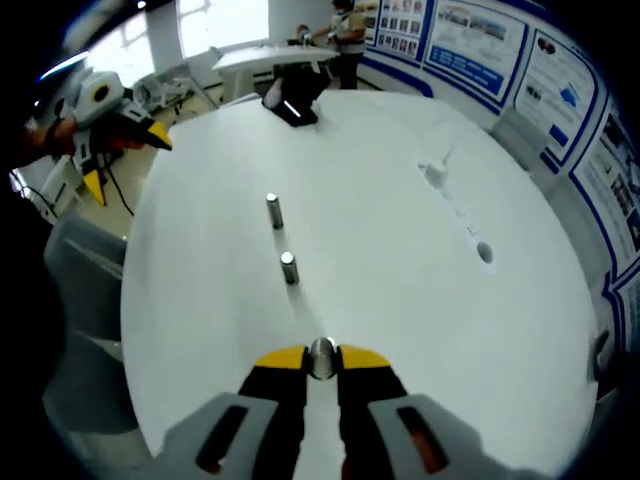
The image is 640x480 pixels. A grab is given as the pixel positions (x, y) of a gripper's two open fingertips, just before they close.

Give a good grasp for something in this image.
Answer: [[274, 275], [306, 267]]

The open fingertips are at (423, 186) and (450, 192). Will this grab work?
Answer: No

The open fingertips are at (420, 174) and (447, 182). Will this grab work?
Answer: Yes

